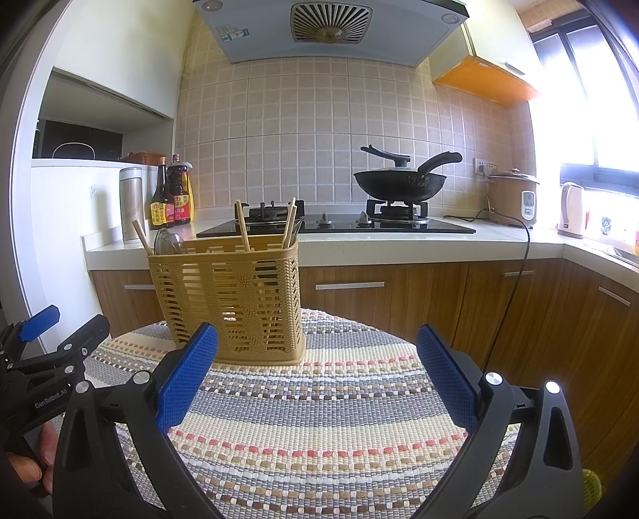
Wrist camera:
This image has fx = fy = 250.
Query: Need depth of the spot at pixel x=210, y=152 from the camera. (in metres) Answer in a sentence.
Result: From the viewpoint of this photo, the spot at pixel x=210, y=152 is 0.92 metres away.
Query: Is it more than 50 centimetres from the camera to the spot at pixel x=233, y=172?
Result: yes
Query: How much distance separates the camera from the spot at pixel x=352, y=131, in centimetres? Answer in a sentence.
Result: The camera is separated from the spot at pixel x=352, y=131 by 94 centimetres.
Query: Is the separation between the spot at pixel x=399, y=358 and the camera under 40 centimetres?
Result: yes
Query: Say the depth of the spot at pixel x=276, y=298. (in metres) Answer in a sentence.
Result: In camera coordinates, the spot at pixel x=276, y=298 has a depth of 0.25 metres.
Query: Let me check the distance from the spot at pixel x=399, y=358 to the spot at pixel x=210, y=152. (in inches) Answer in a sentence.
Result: The spot at pixel x=210, y=152 lies at a distance from the spot at pixel x=399, y=358 of about 41 inches.
